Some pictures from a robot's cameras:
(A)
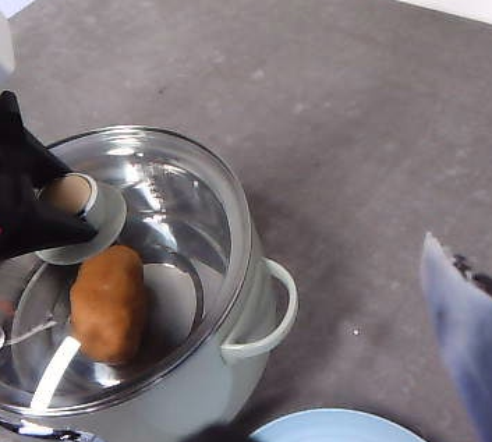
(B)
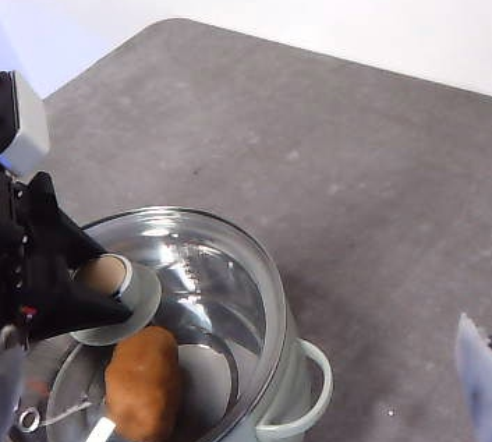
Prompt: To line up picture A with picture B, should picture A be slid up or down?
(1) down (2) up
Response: (1)

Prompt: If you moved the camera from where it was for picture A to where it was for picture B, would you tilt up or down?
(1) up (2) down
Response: (1)

